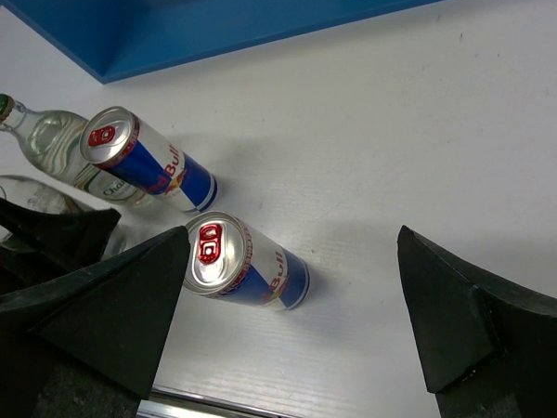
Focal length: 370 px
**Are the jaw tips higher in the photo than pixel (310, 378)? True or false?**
True.

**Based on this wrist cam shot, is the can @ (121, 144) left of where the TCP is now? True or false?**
true

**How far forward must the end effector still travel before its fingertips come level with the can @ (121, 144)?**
0.123 metres more.

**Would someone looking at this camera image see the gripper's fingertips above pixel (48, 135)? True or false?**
False.

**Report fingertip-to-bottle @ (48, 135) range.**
Around 0.275 metres to the bottle @ (48, 135).

